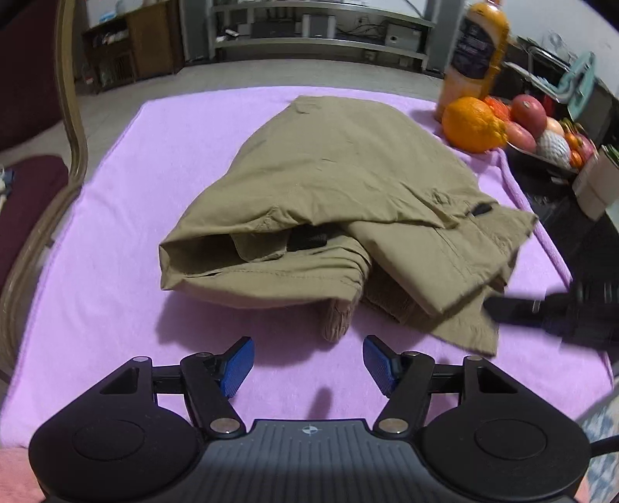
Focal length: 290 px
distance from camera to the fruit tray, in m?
0.377 m
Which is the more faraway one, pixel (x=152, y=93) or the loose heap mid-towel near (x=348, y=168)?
pixel (x=152, y=93)
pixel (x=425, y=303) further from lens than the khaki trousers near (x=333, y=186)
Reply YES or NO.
NO
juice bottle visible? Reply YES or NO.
YES
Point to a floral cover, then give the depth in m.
no floral cover in this image
